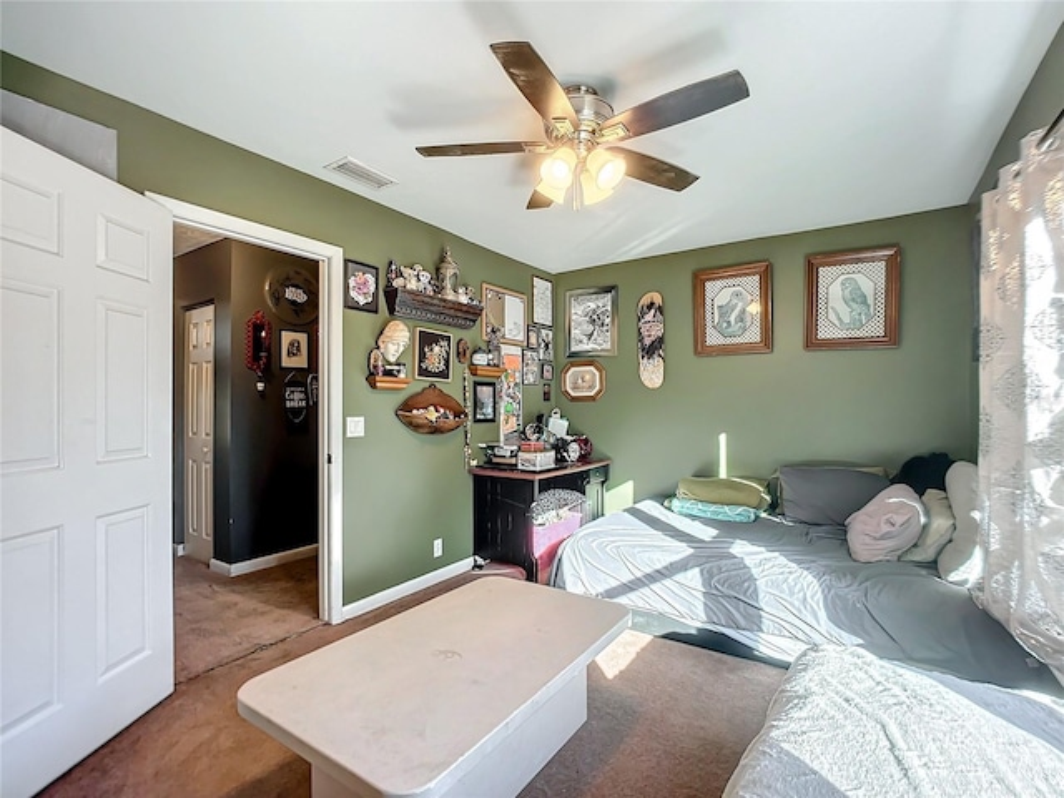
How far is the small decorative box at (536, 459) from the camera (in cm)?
360.0
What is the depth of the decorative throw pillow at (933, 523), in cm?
239.1
